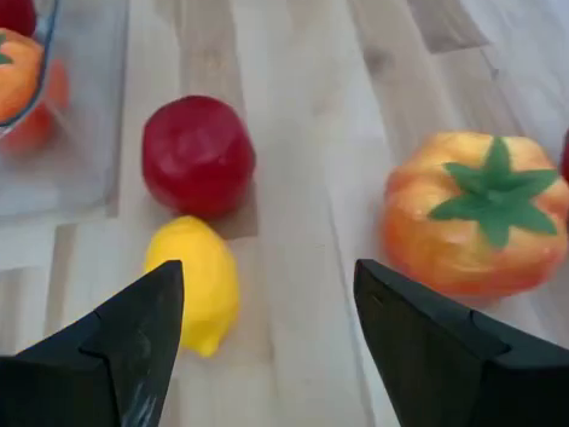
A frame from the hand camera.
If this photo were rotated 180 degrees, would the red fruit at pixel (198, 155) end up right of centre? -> yes
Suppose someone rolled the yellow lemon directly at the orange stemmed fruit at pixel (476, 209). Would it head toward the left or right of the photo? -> right
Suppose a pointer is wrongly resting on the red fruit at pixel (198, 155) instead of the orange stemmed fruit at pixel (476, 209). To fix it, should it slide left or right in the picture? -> right
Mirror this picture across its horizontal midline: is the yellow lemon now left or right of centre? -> left
